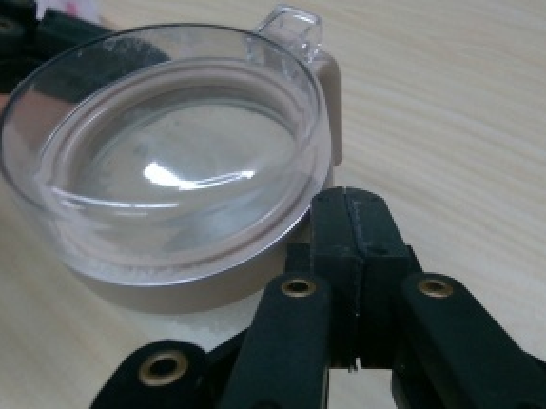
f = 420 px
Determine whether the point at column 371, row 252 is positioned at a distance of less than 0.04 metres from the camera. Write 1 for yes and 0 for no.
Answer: 0
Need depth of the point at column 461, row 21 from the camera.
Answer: 0.29 metres
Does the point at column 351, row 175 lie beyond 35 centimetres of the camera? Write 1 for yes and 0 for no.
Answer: 0
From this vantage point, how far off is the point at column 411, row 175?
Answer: 0.21 metres
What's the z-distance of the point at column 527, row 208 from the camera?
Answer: 0.19 metres
